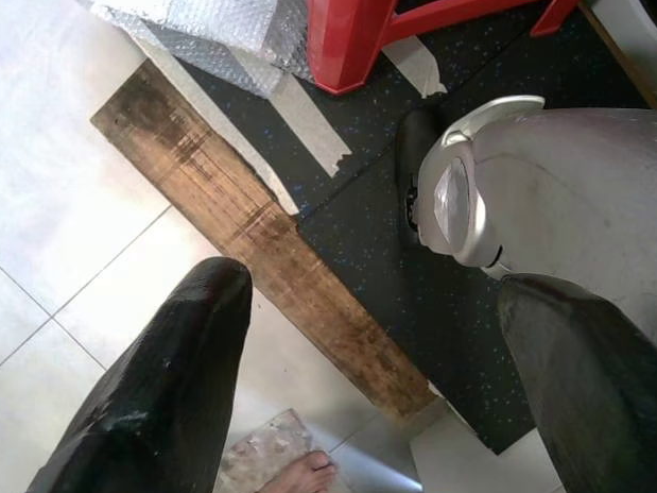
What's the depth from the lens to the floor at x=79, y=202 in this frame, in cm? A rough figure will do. 72 centimetres
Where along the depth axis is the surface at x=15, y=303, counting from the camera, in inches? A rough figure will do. 30 inches
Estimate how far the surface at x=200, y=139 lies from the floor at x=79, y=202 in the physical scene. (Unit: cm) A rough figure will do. 25 centimetres
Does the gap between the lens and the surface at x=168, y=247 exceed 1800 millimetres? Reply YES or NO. NO
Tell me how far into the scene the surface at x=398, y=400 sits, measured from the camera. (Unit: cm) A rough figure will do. 71 centimetres
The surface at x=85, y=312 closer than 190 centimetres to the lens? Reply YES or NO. YES
